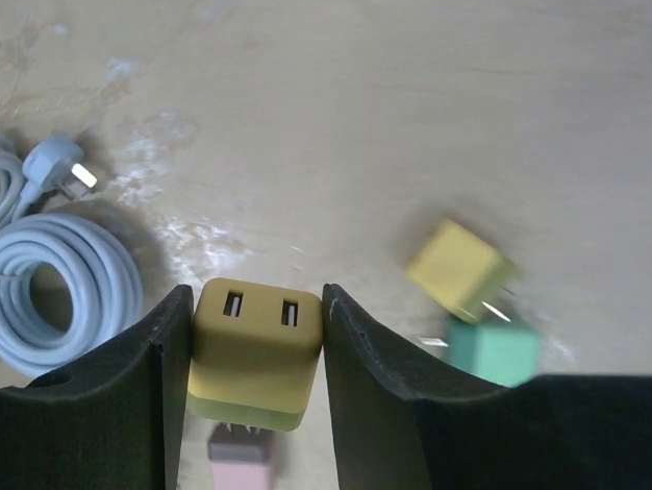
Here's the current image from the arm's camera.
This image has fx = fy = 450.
### Which way should the camera pan to bring the yellow cube plug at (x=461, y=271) to the middle of the frame: left or right?
Right

### For the quickest grab of the yellow cube plug, should the gripper parked at the right or left edge of the picture be used?
Right

